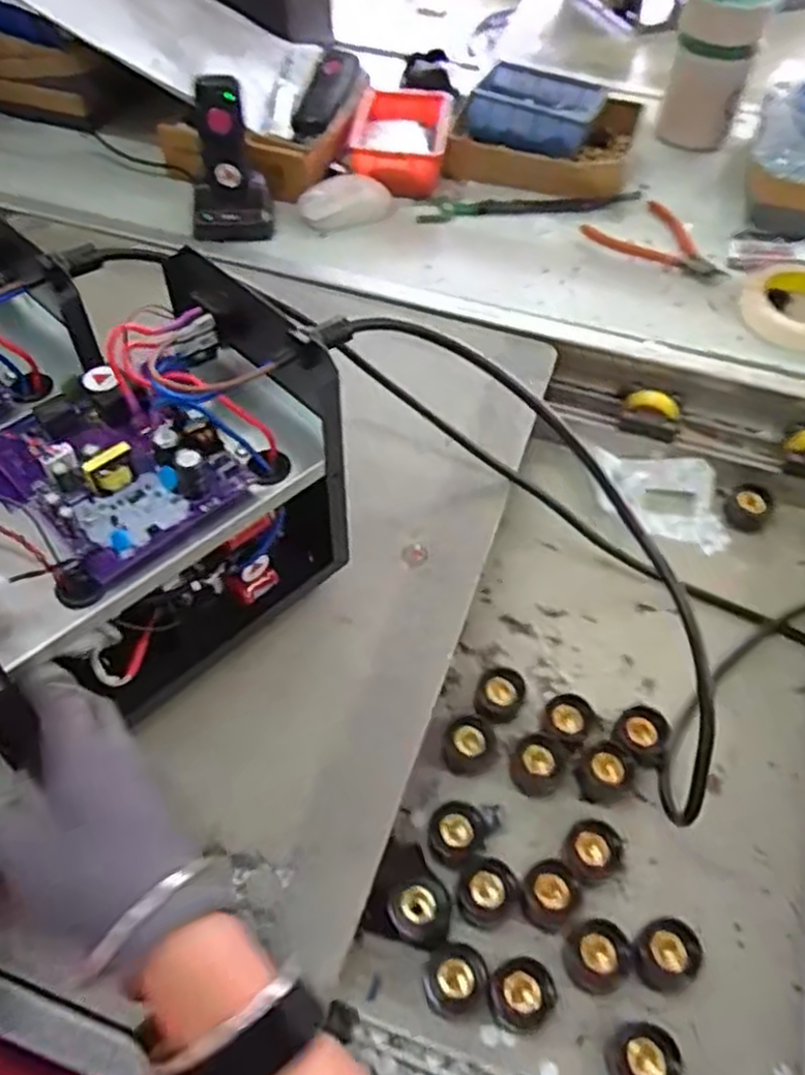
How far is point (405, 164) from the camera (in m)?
0.852
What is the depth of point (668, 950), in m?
0.456
